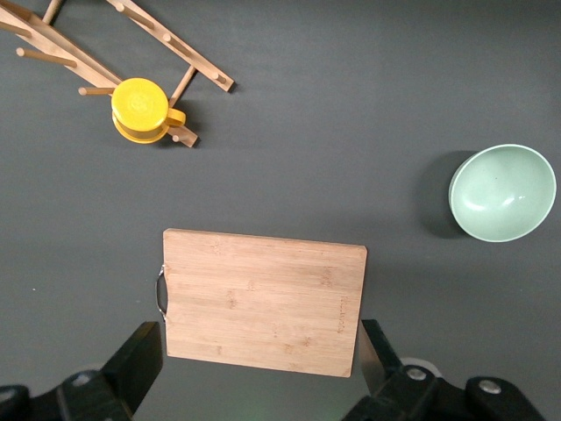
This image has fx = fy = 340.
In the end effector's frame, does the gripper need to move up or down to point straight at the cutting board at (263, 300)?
Down
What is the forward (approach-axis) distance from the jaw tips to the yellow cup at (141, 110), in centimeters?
27.4 cm
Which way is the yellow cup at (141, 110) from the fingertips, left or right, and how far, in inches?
Left 6.6 in
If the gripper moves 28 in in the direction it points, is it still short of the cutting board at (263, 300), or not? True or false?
False
